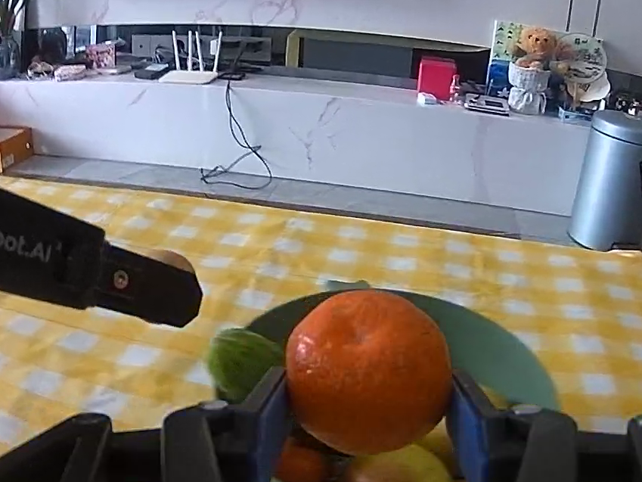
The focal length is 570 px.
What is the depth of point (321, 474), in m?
0.309
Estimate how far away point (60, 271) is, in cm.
10.4
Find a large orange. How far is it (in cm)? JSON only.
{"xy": [369, 361], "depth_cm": 12.9}
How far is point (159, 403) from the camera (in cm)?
38.5
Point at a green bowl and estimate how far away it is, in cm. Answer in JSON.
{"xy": [486, 351], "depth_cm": 37.6}
